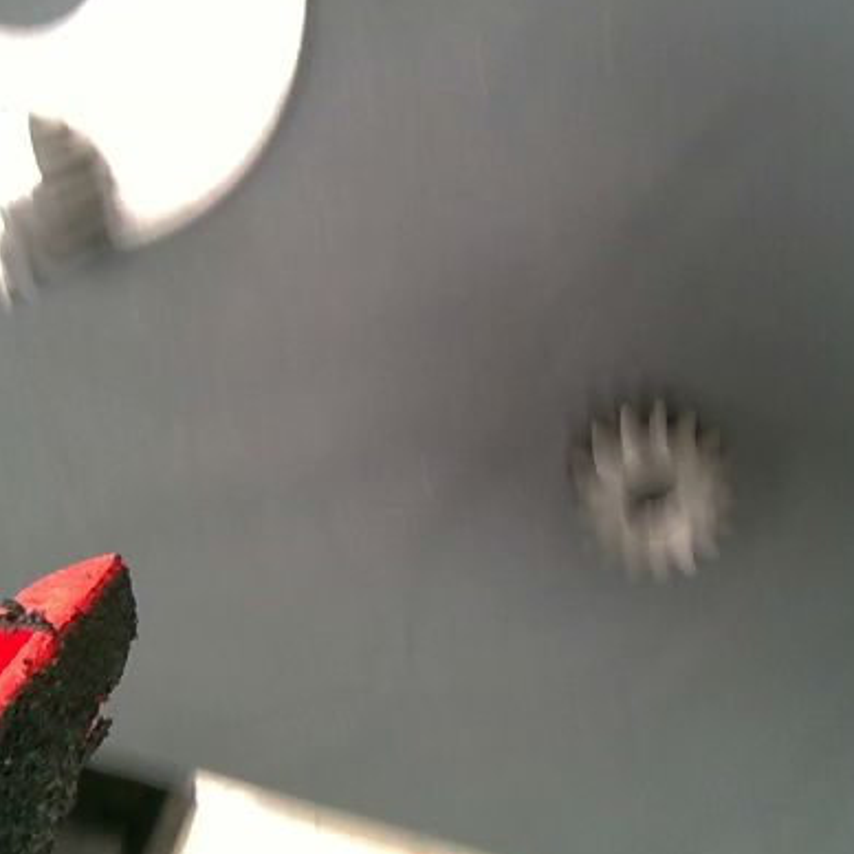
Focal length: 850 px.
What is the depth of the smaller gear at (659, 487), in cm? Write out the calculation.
Physical size ≈ 4.2 cm
Endpoints: (582, 503), (725, 475)
Size in pixels = √((725 - 582)² + (503 - 475)²) = 146 px
Depth = focal length · physical size / size in pixels = 850 · 4.2 / 146 = 24.5 cm
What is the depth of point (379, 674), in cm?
28.6
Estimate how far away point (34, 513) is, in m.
0.268
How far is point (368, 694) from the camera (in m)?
0.289
